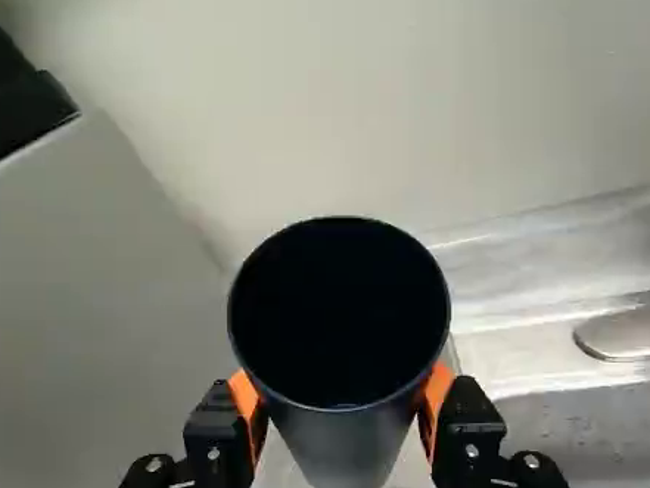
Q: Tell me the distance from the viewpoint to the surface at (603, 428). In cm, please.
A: 31.9
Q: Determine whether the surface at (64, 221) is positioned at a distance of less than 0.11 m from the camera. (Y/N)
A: N.
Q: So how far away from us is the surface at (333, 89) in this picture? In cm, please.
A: 34.2
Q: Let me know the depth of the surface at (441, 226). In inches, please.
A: 15.9
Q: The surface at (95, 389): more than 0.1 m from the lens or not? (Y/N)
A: Y.
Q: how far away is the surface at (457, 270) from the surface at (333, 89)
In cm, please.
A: 22.9
